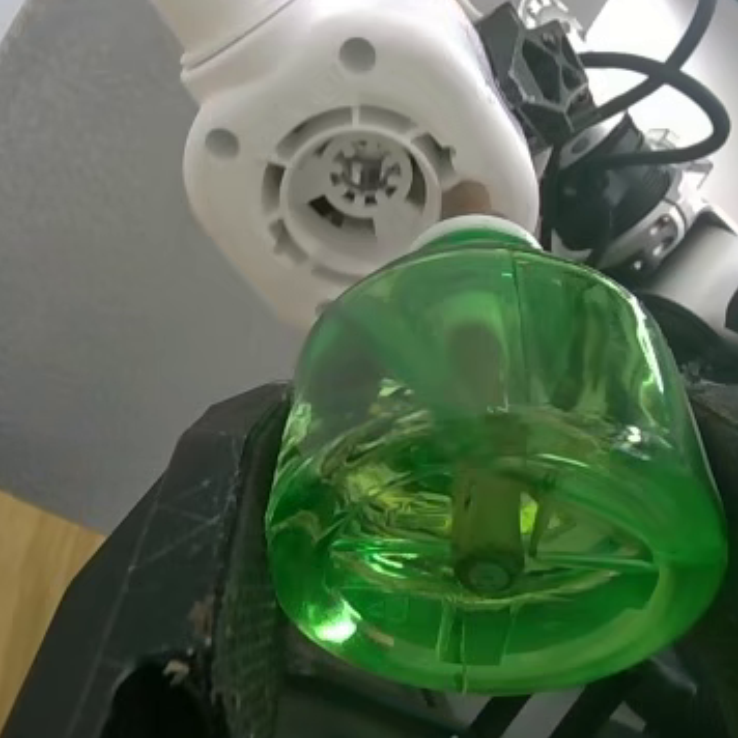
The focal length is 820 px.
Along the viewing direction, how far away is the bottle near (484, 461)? 71 mm
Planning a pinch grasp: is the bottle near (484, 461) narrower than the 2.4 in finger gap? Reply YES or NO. YES
